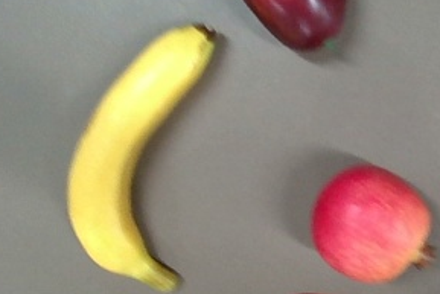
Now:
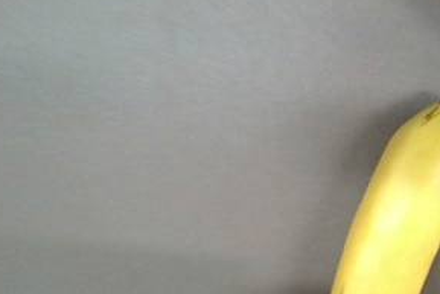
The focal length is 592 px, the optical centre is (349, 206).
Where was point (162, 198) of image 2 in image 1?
[18, 26]
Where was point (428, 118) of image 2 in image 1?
[181, 30]
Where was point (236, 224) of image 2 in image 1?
[60, 59]
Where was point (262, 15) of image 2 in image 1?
out of view
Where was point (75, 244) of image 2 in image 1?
out of view
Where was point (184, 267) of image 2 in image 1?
[18, 74]
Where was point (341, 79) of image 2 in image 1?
out of view
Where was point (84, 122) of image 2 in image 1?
out of view
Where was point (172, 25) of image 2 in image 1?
out of view
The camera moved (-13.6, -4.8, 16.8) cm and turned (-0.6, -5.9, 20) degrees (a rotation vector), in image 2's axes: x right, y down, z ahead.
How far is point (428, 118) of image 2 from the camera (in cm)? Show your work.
In image 1: (181, 30)
Lens distortion: small
With the camera's turn undone = (181, 30) rotated by (0.6, 5.9, -20) degrees = (194, 84)
Disparity in x = 194 − 428 = -234 px
Pixels from centre = 194 − 349 = -155 px
Depth = (focal length × move right − pixels from centre × move ahead) ÷ disparity = (592 × (-13.6) − (-155) × 16.8) ÷ (-234) = (-8051.2 − (-2604)) ÷ (-234) = -5447.2 ÷ (-234) = 23.3 cm
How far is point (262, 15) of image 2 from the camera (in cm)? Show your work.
In image 1: out of view, so can't triangulate
Estimated depth ≈ 25.0 cm
